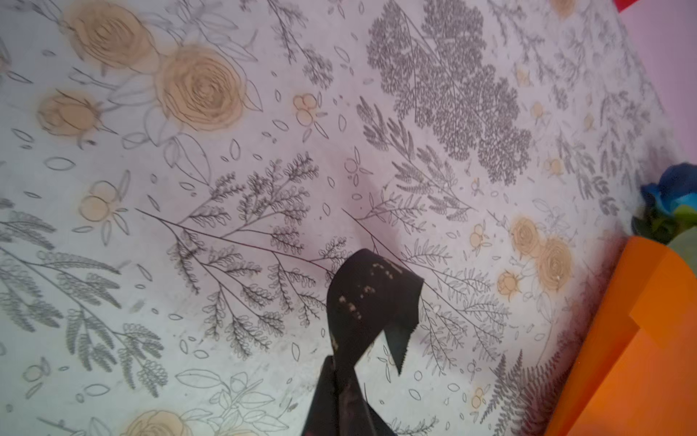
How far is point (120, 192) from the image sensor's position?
11.2 cm

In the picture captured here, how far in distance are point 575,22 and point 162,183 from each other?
348 mm

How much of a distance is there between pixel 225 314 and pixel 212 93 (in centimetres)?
10.6

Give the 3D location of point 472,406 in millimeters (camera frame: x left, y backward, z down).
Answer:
(-97, -176, 120)

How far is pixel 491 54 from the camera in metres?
0.19

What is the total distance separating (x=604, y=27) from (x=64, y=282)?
0.44 metres

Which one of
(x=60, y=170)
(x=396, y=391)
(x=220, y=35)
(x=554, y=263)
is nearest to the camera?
(x=60, y=170)

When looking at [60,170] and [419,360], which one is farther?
[419,360]

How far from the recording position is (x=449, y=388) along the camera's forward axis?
6.69 inches

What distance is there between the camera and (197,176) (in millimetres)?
122

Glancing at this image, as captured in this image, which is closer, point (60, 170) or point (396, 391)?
point (60, 170)

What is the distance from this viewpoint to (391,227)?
157 mm

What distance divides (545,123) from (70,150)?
31.1 centimetres

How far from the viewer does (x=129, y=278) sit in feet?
0.37

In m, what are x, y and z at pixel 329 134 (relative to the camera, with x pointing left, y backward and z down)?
(0.006, -0.144, -0.052)

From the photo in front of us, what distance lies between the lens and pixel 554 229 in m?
0.21

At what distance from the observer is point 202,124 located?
123 millimetres
